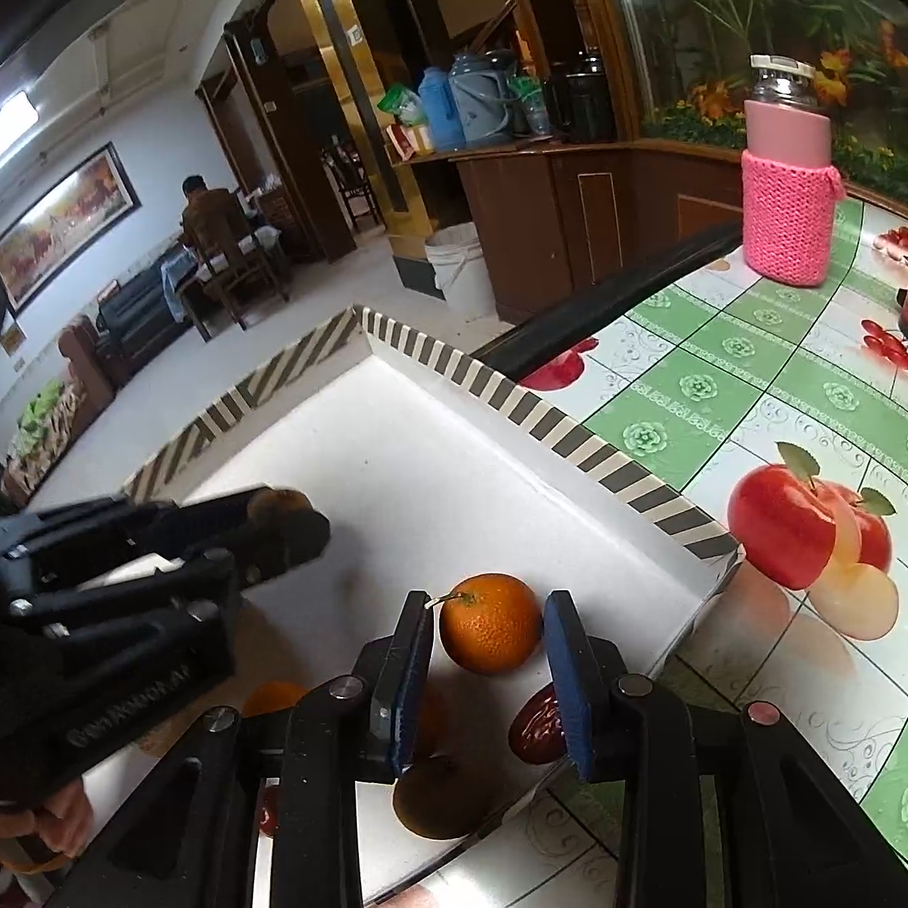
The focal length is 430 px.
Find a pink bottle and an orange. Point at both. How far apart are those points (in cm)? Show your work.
Pink bottle: at (778, 193), depth ≈ 19.1 cm
Orange: at (491, 622), depth ≈ 11.1 cm
Difference across the image ≈ 32.2 cm
Depth difference = 19.1 - 11.1 = 8.0 cm
Distance = √(difference across the image² + depth difference²) = √(32.2² + 8.0²) = 33.2 cm
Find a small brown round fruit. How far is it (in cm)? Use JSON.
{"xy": [441, 802], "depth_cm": 9.2}
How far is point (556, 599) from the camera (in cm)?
11.3
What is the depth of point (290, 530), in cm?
13.1
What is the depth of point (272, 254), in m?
2.54
